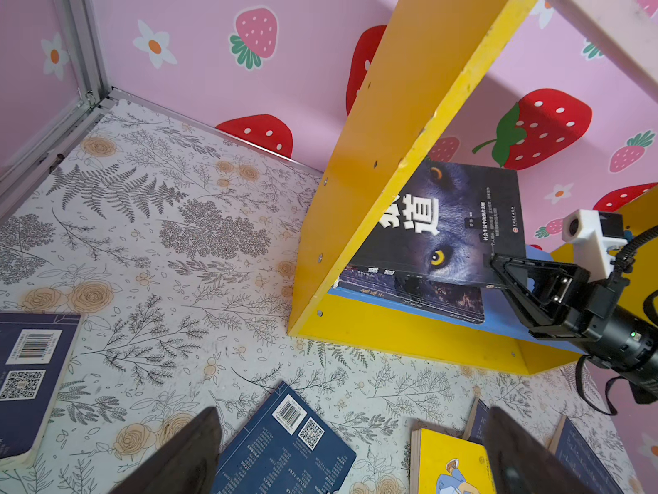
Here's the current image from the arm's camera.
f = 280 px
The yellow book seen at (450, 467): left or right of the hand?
right

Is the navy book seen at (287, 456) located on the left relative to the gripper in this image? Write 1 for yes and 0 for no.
1

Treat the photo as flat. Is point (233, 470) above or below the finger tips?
below

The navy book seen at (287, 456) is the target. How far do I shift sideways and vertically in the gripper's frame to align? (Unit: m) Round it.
left 0.07 m, down 0.24 m

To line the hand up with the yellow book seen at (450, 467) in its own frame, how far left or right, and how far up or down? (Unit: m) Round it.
right 0.14 m, down 0.32 m

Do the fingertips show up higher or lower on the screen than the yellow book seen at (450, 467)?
higher

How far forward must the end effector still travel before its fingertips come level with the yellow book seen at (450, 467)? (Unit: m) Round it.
around 0.16 m

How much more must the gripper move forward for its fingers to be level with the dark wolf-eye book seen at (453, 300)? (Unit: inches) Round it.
around 9 in

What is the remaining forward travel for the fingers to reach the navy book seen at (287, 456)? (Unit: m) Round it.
around 0.13 m

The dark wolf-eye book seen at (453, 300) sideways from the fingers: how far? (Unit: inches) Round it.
right 5 in

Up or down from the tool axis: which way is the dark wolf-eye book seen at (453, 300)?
down

